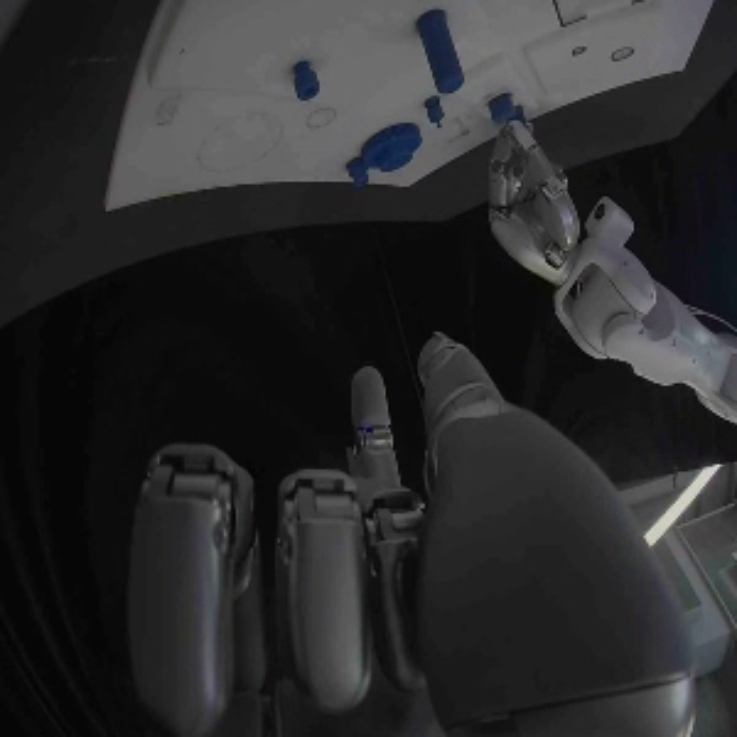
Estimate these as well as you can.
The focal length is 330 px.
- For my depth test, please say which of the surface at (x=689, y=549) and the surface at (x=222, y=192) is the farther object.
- the surface at (x=689, y=549)
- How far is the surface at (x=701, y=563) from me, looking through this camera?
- 1.39 metres
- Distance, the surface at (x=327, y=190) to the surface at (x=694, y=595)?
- 2.75 metres
